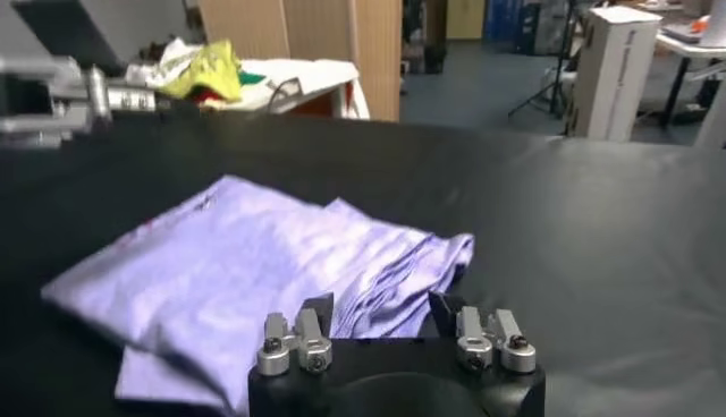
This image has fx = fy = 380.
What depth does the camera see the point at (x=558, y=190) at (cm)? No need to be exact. 42 centimeters
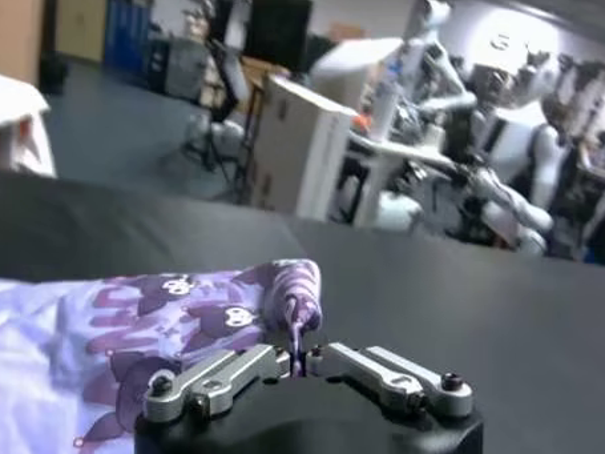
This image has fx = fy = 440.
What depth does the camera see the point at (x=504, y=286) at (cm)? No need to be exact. 64 centimeters
